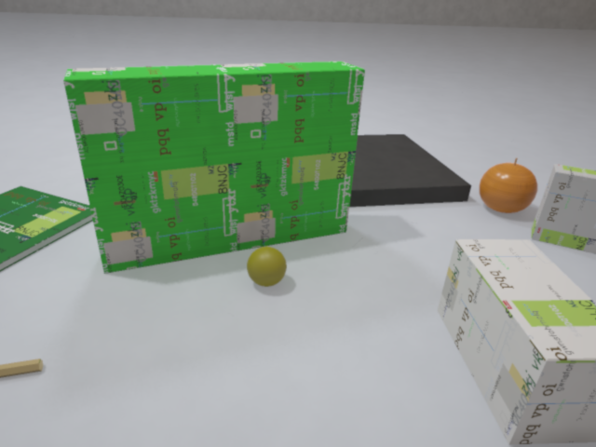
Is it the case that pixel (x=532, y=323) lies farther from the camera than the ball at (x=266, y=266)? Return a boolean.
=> false
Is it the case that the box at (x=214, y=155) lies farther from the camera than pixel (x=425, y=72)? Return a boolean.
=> false
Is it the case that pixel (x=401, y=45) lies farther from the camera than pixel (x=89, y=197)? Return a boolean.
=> true
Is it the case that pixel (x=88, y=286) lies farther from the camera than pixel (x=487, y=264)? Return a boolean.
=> true
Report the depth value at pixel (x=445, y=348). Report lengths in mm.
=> 371 millimetres
